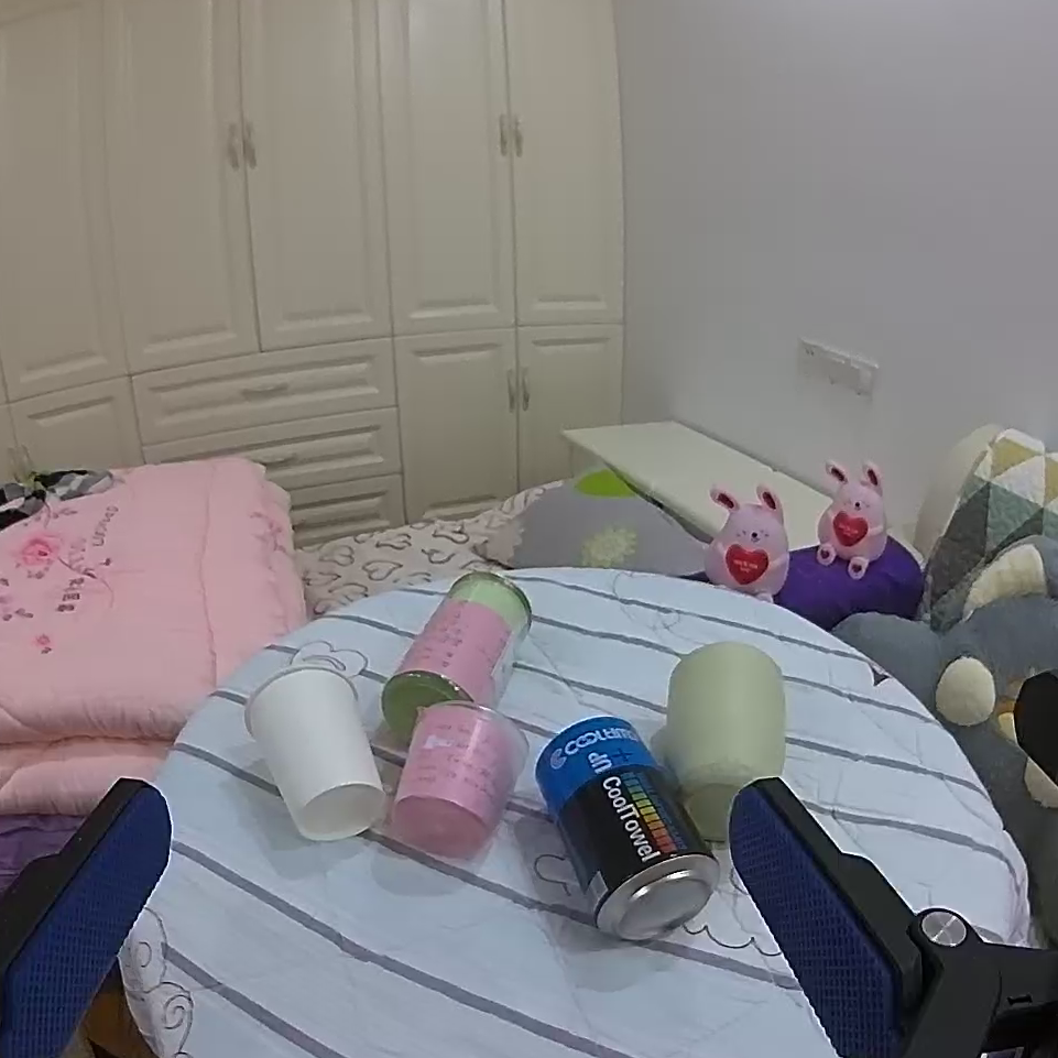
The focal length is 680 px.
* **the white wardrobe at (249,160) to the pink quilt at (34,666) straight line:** 59.1 in.
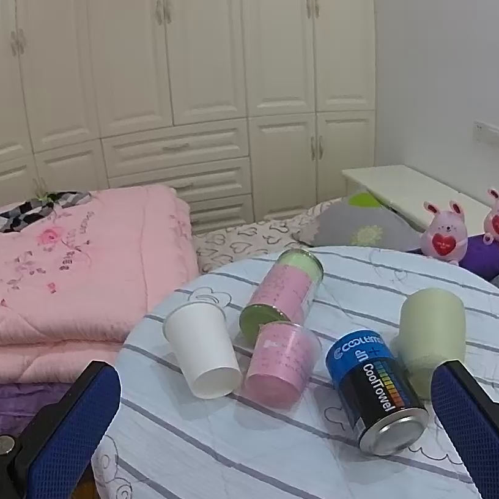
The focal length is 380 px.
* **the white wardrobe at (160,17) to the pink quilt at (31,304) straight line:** 59.8 in.
